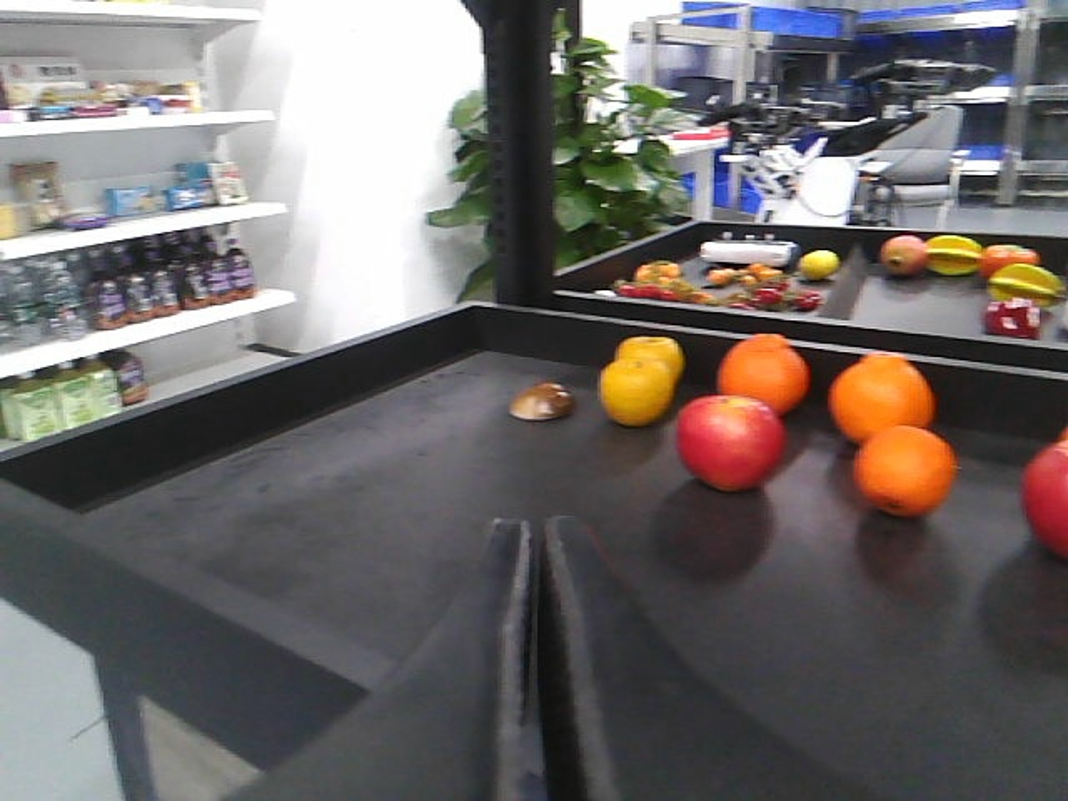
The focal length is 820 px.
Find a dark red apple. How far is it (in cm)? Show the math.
Pixel: (1047, 471)
Edges: (1044, 448), (1044, 544)
Apparent size = 544 - 448 = 96 px
True size: about 7.5 cm
Distance = focal length * true size / apparent size = 820 * 7.5 / 96 = 64.1 cm
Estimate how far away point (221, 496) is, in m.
0.801
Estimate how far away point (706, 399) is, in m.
0.787
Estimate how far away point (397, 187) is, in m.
2.726
